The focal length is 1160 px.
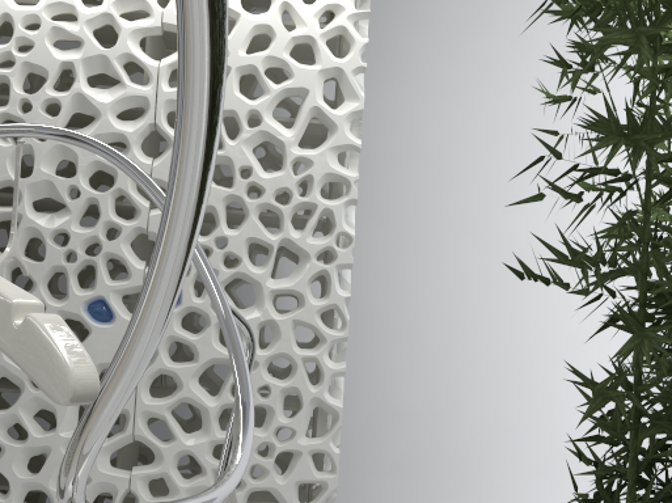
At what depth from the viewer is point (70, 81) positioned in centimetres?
677

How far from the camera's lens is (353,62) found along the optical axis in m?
5.70

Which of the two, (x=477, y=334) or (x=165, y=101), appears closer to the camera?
(x=165, y=101)

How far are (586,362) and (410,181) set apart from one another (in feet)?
5.69

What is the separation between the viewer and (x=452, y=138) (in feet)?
26.2

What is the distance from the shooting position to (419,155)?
7976mm

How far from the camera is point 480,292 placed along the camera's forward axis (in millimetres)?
7942

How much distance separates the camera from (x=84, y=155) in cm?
562

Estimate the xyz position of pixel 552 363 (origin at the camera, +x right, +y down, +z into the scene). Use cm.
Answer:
(149, 77, 793)

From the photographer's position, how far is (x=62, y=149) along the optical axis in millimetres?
5638

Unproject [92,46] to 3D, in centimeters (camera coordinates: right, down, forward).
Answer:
(-117, -98, 565)

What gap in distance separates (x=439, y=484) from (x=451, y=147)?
2.31 meters

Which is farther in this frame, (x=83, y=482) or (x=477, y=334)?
(x=477, y=334)

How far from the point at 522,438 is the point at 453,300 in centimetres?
106

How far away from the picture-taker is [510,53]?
8032mm

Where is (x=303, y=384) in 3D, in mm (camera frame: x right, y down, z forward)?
(-158, 645, 5606)

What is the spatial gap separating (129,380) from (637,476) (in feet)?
4.87

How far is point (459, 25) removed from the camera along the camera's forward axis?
26.3 ft

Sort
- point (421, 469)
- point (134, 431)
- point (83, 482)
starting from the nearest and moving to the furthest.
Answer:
point (83, 482), point (134, 431), point (421, 469)

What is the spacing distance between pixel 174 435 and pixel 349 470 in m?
2.49

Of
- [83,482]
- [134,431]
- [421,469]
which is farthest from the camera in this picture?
[421,469]

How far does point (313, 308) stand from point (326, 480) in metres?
0.83

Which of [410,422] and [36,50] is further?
[410,422]
